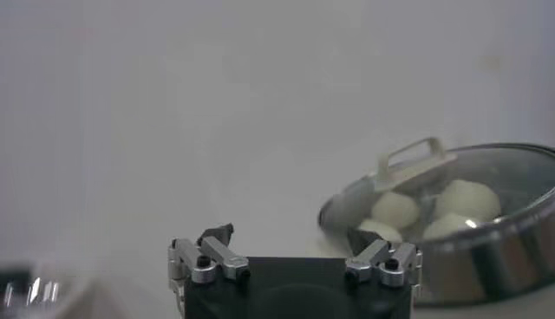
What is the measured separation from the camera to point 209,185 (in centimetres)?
69.8

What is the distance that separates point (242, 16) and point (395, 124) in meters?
0.453

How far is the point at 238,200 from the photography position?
0.708m

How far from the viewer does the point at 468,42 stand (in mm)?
709

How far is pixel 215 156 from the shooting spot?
27.18 inches

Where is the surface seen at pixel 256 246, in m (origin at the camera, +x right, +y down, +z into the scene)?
(-0.053, 0.205, 0.712)

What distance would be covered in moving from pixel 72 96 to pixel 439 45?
34.85 inches

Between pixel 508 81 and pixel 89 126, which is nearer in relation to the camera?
pixel 89 126

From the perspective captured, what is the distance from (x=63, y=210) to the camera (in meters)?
0.664

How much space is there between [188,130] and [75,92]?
0.267m

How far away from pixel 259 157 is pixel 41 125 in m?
0.508

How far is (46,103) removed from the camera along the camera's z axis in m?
0.648

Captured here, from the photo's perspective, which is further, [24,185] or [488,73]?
[488,73]

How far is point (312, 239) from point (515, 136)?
0.606 m

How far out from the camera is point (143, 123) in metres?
0.669

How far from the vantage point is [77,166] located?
0.669m

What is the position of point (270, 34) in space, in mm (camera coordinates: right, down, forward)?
(-15, -305, 670)

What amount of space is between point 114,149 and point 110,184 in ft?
0.273

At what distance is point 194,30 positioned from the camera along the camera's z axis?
2.141 ft

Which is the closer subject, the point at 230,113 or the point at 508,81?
the point at 230,113

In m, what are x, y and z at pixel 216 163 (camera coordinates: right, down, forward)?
(-0.148, -0.002, 0.693)
